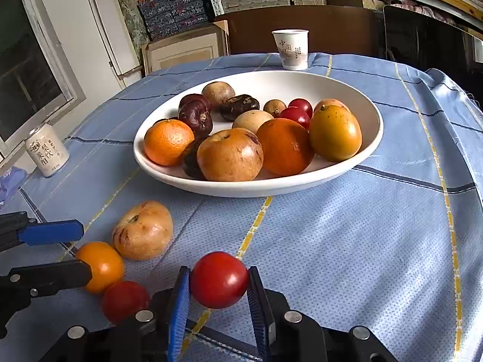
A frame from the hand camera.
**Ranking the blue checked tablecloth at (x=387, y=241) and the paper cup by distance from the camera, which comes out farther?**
the paper cup

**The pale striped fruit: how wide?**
about 46 mm

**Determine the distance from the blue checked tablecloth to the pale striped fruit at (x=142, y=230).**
about 166 mm

